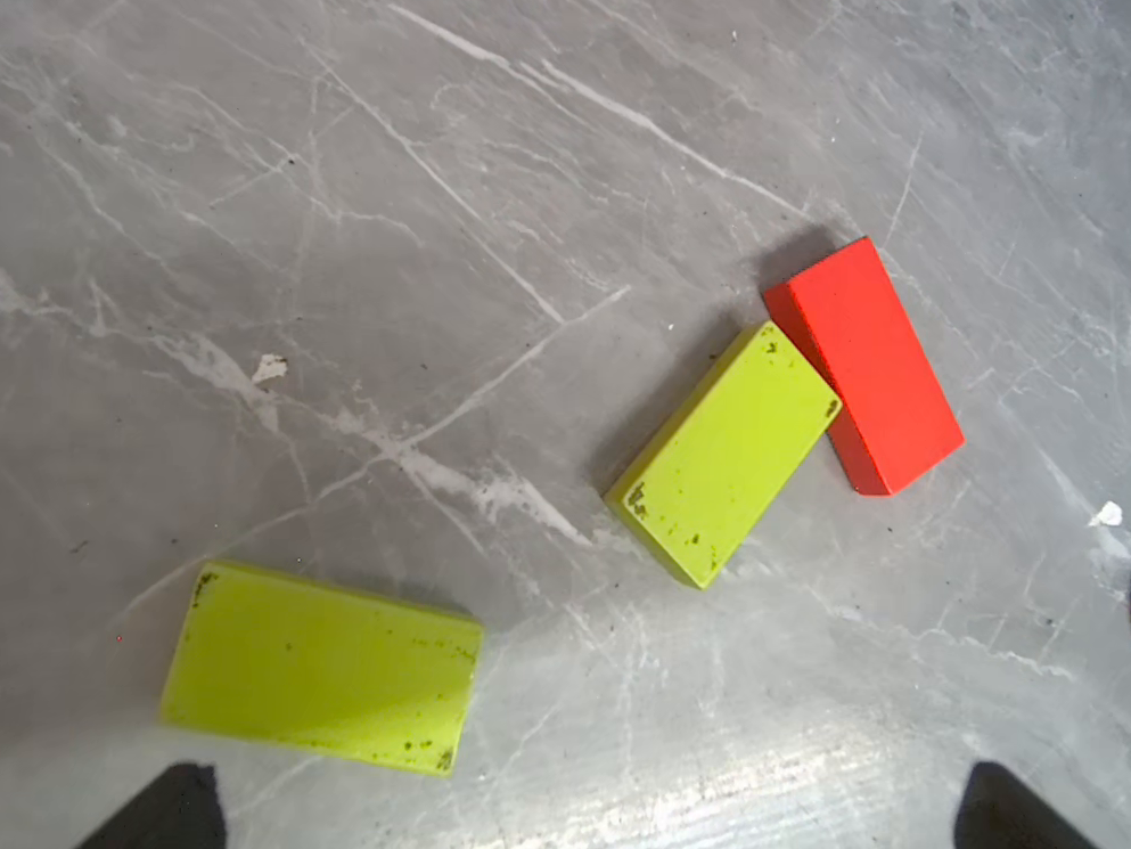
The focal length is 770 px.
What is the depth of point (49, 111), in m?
0.17
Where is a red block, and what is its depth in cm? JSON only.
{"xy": [839, 310], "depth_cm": 20.6}
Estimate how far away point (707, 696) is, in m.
0.20
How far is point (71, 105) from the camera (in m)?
0.17
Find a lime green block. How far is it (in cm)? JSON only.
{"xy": [309, 666], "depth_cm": 15.9}
